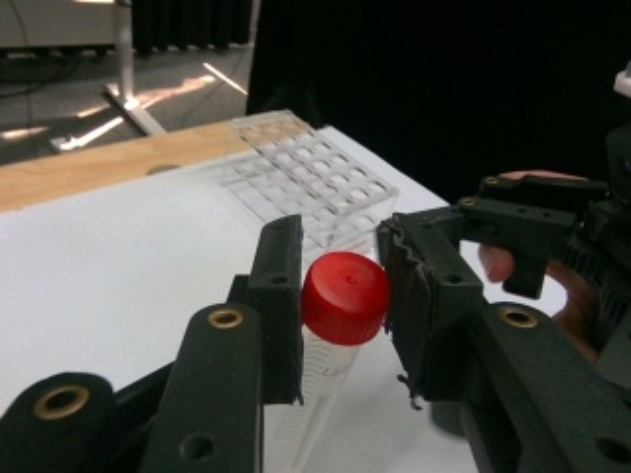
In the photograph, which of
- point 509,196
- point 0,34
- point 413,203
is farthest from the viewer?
point 0,34

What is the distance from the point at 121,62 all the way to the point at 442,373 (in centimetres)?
183.7

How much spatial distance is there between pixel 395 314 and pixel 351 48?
1398 mm

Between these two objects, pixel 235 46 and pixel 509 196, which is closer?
pixel 509 196

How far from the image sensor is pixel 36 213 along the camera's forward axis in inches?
13.92

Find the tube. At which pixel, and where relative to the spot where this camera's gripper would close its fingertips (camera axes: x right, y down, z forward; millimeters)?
[338,339], offset (-2, 14, -25)

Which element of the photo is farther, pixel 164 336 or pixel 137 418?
pixel 164 336

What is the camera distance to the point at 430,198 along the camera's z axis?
53.0 cm

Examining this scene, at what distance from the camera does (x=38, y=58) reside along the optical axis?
1849 millimetres

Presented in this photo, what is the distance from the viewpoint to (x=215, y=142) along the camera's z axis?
54.7 centimetres

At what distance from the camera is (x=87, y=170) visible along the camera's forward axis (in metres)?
0.44

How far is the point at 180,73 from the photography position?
207.3 cm

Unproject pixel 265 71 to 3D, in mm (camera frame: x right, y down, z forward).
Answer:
(-179, -583, 1511)

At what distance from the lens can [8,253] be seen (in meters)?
0.32

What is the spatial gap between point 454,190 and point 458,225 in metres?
0.99

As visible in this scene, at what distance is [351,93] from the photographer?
1402 mm

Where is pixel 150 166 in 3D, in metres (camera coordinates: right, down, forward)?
(-0.185, -0.079, 0.476)

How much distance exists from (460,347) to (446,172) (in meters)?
1.13
